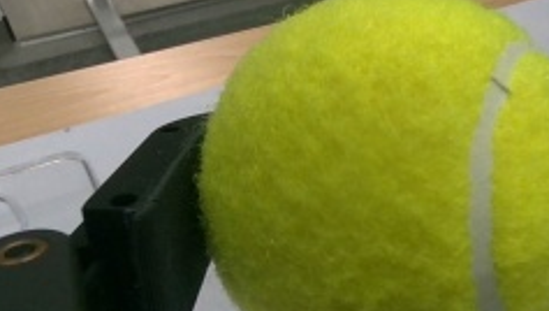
Prompt: Compare the ball @ <401, 186> with the surface at <221, 82>: which one is closer to the camera?
Response: ball @ <401, 186>

Prompt: Compare the surface at <116, 114> with the surface at <19, 24>: which one is closer to the camera?
Response: surface at <116, 114>

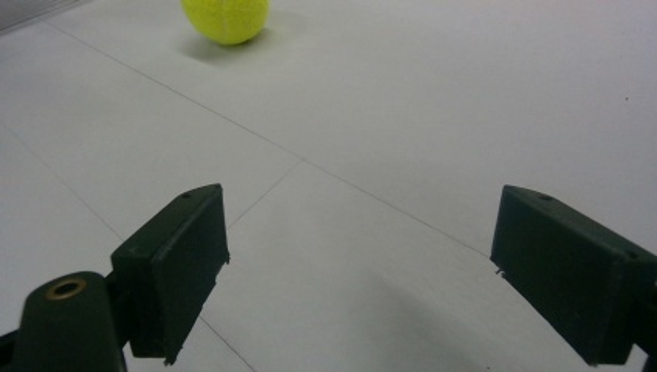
Prompt: Compare the surface at <337, 285> with the ball @ <227, 17>: which one is closer to the camera?
Response: surface at <337, 285>

Prompt: Compare the surface at <361, 239> with the surface at <183, 285>: which one is closer to the camera?
Response: surface at <183, 285>

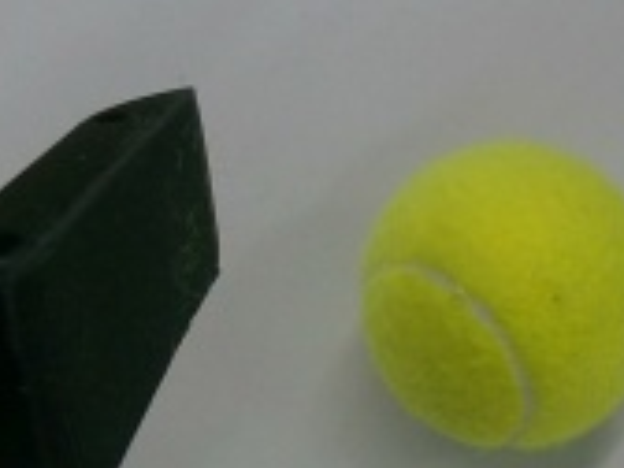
Prompt: Compare the tennis ball @ <510, 295> with the surface at <291, 328>: which one is closer to the camera?
Response: tennis ball @ <510, 295>

Prompt: Compare the surface at <577, 447> with the surface at <529, 209>: which one is closer to the camera?
Response: surface at <529, 209>

